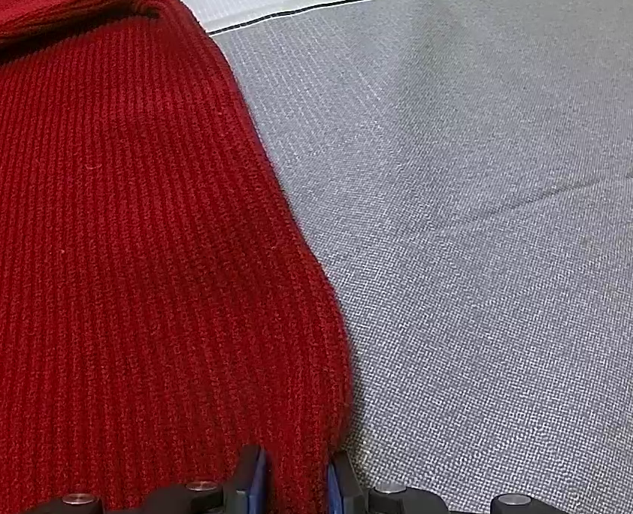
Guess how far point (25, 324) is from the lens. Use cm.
17.4 cm.

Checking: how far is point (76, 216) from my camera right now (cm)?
20.3 cm.

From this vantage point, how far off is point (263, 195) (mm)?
204 mm.

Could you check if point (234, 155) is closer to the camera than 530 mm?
Yes.

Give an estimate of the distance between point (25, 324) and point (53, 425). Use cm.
4.1 cm.

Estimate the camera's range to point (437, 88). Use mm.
278 mm.

